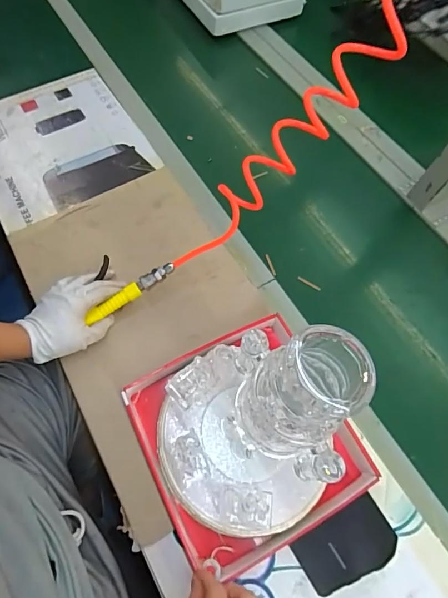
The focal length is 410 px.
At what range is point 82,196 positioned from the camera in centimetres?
68.8

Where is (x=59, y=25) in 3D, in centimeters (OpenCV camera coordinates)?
(-39.7, -65.6, 88.0)

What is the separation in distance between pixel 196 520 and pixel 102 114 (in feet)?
2.316

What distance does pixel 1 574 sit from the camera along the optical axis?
0.322 m

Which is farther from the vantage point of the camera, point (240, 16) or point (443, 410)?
point (240, 16)

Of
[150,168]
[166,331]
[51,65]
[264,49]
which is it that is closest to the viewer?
[166,331]

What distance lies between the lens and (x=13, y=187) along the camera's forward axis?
67.5 centimetres

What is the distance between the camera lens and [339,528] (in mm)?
541

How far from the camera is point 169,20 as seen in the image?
971 mm

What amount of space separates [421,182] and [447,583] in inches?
21.89

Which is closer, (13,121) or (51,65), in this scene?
(13,121)

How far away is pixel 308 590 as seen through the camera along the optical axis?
0.511 meters

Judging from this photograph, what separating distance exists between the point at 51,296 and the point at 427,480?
1.838ft

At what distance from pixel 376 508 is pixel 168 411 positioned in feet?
0.932

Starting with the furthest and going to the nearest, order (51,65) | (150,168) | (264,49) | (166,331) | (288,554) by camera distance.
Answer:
(264,49), (51,65), (150,168), (166,331), (288,554)

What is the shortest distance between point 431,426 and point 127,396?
1.348 feet

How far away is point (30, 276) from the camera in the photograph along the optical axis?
62.6cm

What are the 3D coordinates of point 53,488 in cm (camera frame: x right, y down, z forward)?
(-20.4, 21.7, 49.0)

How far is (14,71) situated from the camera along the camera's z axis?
79.1 centimetres

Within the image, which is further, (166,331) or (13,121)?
(13,121)

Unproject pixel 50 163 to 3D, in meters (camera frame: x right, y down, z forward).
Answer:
(-0.324, -0.254, 0.707)

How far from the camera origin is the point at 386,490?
1.838 feet

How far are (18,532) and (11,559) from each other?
2.3 centimetres
